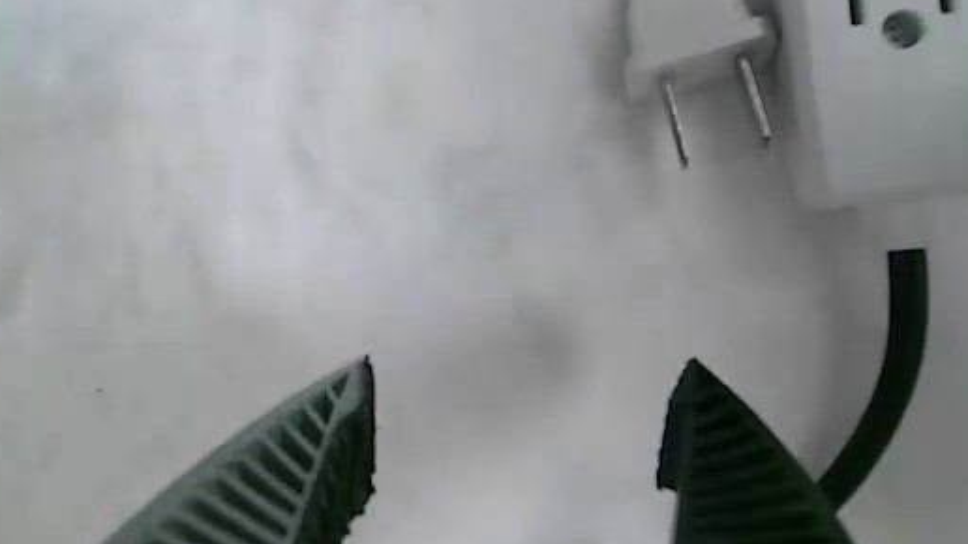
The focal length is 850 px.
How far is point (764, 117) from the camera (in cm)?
13.0
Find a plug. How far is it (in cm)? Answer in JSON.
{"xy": [695, 32], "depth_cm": 13.3}
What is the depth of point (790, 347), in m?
0.133
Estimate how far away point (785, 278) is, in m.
0.133
